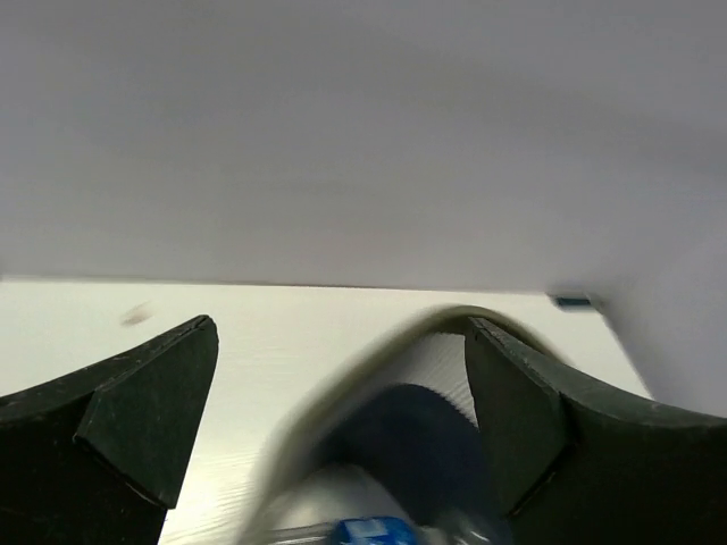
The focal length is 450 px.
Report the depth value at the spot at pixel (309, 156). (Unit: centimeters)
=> 47.5
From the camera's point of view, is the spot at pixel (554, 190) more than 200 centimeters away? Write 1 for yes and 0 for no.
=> 0
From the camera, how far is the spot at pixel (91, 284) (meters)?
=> 0.552
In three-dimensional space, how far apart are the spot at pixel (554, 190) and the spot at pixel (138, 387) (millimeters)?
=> 632
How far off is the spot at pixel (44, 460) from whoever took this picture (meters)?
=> 0.069
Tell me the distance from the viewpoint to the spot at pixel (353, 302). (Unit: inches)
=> 26.7
